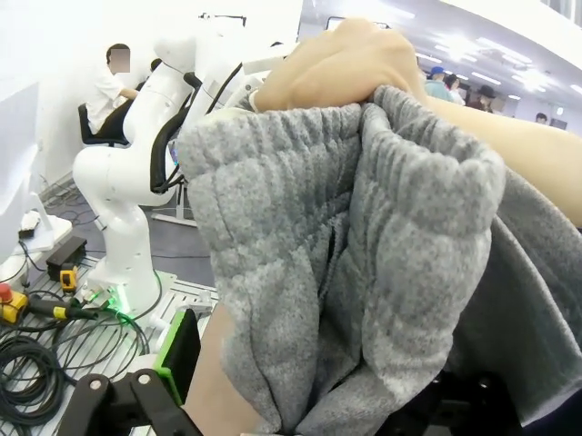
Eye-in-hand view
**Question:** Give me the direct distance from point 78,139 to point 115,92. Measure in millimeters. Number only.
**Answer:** 812

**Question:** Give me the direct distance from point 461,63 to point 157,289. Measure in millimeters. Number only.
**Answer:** 6182

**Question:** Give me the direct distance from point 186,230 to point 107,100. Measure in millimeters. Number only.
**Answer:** 1285

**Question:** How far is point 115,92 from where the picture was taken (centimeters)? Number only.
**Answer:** 225.6

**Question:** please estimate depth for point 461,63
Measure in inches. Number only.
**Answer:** 192.5

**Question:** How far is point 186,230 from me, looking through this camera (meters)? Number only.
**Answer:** 2.600

